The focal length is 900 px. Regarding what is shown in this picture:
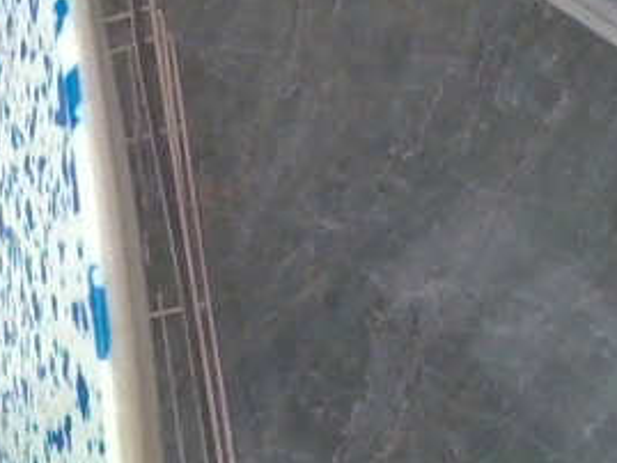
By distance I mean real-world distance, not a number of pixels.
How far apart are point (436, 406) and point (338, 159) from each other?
149 mm

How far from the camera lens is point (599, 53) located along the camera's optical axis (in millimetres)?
506

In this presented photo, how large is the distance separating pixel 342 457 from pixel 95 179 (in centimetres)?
43.3

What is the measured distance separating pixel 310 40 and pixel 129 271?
48.9cm

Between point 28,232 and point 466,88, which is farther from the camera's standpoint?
point 466,88

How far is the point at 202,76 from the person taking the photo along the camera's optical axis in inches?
22.08

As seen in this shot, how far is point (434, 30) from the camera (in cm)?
53.1

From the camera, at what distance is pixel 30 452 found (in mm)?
165

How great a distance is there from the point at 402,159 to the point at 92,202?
0.45 m

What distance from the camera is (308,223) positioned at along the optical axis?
1.714ft

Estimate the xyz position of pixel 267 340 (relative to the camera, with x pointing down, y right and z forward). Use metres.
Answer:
(0.062, -0.024, 0.512)

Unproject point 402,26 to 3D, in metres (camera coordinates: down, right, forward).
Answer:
(-0.118, 0.052, 0.536)

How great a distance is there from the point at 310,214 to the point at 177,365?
0.12 meters

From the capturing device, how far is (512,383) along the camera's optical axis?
0.48 m

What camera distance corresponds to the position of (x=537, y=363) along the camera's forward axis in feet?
1.56

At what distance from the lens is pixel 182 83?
0.56 m

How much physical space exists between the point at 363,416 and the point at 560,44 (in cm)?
22.6

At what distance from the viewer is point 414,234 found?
50.6 cm

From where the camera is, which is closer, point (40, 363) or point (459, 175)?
point (40, 363)

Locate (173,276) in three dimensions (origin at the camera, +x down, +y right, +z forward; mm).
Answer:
(27, -82, 534)
